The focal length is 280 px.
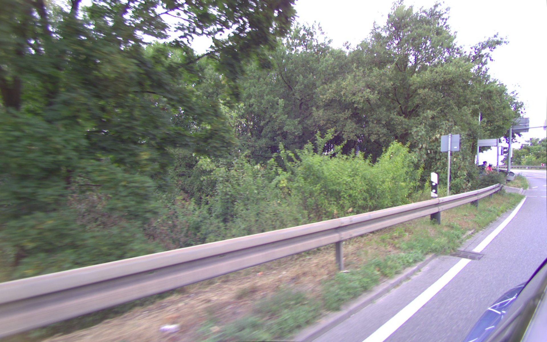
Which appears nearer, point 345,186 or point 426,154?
point 345,186

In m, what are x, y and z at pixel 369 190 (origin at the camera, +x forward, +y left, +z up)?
(8.20, -2.90, -0.63)

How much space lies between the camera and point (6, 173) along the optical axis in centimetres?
366

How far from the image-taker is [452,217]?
24.1 ft

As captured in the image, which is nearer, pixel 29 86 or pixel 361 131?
pixel 29 86

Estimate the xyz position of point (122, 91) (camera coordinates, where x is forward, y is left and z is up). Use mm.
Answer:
(4592, 2400, 1194)

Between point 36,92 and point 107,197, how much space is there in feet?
46.4

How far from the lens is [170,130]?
5.97 meters

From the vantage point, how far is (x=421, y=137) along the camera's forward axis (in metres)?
11.9

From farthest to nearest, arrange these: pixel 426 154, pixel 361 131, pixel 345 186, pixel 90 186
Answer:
pixel 90 186
pixel 361 131
pixel 426 154
pixel 345 186

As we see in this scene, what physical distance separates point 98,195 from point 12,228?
1358 centimetres

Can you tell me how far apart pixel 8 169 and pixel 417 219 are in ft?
30.3

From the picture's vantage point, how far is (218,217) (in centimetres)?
1160

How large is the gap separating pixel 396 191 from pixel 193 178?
59.8 feet

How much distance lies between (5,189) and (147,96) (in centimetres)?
239

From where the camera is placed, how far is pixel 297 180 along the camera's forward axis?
847 centimetres

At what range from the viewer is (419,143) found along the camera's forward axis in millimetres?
12110

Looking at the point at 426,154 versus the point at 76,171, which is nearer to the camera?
the point at 76,171

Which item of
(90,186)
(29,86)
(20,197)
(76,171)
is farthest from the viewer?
(90,186)

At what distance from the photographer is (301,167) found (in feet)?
30.6

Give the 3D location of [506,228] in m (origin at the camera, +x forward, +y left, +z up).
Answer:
(7.04, -5.90, -1.45)

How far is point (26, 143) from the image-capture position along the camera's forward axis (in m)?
3.57

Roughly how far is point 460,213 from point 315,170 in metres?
4.17
